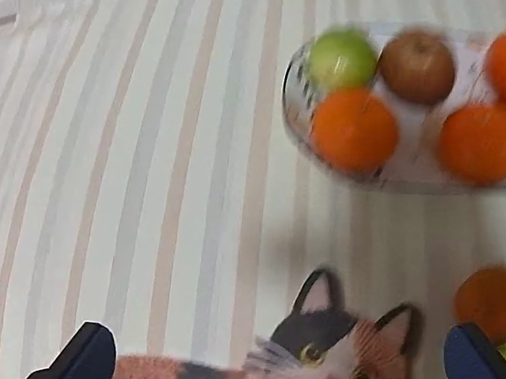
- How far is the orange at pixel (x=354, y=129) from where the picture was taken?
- roughly 272 mm
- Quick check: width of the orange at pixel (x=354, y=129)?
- roughly 61 mm
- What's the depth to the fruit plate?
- roughly 306 mm
